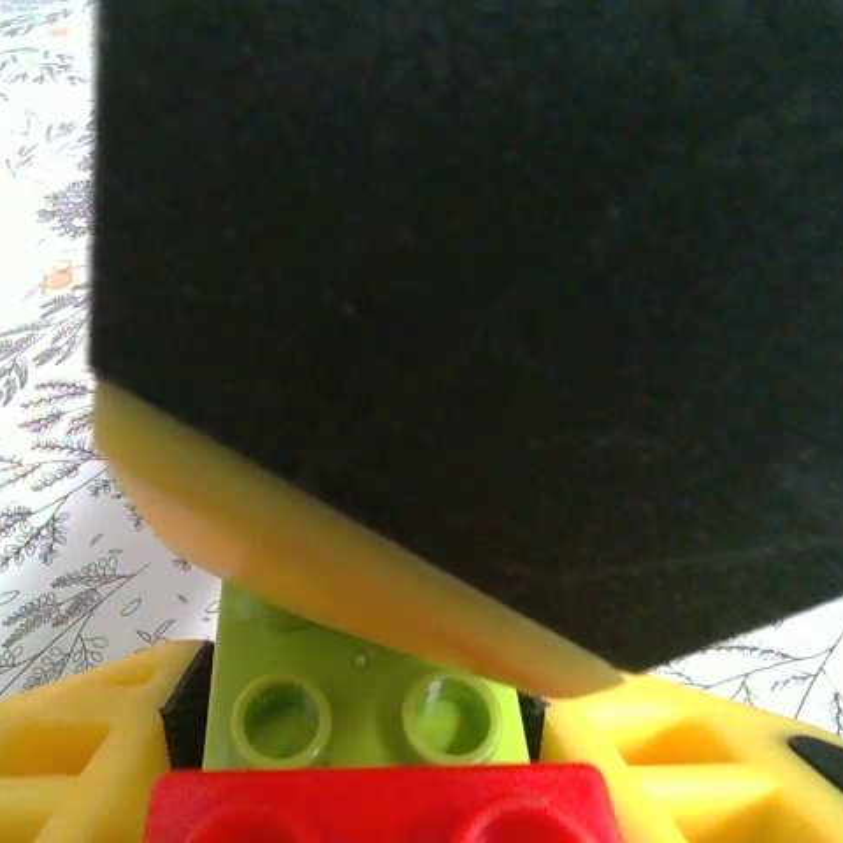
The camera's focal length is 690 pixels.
[request] In image terms, which way, left or right, should the gripper shift to go from the red two-by-two studded plastic brick near (534, 803) over to the lime green lego brick near (304, 694)?
A) right
B) left
[reply] B
[request] Starting at the lime green lego brick near (304, 694) and applying the offset to the red two-by-two studded plastic brick near (534, 803) twice, on which side of the red two-by-two studded plastic brick near (534, 803) do you land, right or left?
A) left
B) right
[reply] B
